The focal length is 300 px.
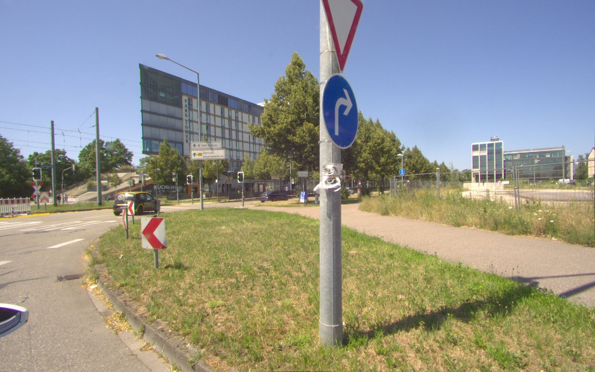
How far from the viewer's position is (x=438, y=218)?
11.7 metres

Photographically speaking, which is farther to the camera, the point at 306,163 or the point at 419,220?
the point at 306,163

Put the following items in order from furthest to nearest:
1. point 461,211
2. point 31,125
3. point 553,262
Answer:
1. point 31,125
2. point 461,211
3. point 553,262

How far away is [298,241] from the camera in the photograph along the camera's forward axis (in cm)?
776

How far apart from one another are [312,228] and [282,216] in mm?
5641

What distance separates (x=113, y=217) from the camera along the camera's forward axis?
1741 centimetres

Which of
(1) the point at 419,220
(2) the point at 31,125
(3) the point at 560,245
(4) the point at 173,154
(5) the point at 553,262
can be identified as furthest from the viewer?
(4) the point at 173,154

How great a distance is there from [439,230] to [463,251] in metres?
3.15

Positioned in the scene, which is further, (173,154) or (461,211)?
(173,154)

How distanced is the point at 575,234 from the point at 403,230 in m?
4.24

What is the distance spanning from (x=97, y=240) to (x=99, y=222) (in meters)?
6.67

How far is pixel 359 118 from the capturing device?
2.65m

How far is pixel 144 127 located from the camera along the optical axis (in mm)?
68583

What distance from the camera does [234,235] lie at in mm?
9255

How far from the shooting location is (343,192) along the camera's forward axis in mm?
39998

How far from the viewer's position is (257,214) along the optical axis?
57.5ft

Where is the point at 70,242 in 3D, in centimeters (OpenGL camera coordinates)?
(-665, -141, -888)

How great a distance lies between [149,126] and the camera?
69.5 metres

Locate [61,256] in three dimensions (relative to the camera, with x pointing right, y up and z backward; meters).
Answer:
(-5.42, -1.43, -6.98)

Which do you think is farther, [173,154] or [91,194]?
[91,194]

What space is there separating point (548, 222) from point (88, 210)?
1043 inches

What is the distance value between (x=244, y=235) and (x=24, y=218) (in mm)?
15585

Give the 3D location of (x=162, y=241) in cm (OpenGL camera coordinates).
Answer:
(-220, -78, -495)
